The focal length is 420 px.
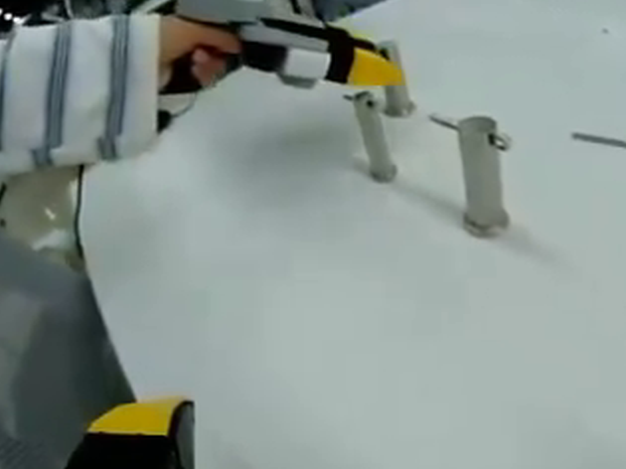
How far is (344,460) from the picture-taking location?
15.5 cm

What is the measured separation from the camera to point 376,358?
186mm

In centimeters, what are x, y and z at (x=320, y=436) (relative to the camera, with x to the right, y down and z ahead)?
(0.0, 8.6, 16.7)

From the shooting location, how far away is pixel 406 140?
31.6cm

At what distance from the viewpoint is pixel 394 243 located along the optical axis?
0.777 feet

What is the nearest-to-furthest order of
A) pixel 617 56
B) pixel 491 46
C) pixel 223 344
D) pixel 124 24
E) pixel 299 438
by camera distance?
1. pixel 299 438
2. pixel 223 344
3. pixel 124 24
4. pixel 617 56
5. pixel 491 46

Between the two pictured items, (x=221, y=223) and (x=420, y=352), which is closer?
(x=420, y=352)

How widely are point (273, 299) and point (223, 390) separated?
0.06 meters

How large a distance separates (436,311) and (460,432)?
0.208 feet

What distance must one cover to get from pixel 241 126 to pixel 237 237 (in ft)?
0.66

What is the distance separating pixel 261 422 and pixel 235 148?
0.952 ft

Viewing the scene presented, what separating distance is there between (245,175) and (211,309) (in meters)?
0.14

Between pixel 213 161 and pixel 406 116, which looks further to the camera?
pixel 213 161

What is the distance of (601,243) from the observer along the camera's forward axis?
181 mm

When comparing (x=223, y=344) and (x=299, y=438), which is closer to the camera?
(x=299, y=438)

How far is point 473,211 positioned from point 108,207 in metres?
0.38

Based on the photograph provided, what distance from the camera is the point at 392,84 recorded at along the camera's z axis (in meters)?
0.32

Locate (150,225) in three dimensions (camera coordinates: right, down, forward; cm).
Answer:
(-14.7, -0.7, 35.7)

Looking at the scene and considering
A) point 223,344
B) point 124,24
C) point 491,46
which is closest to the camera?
point 223,344

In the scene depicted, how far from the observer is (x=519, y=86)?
1.081ft

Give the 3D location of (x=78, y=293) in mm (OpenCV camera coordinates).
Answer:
(-202, 49, 316)

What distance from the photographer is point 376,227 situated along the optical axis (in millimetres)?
252

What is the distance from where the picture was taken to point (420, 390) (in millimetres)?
167
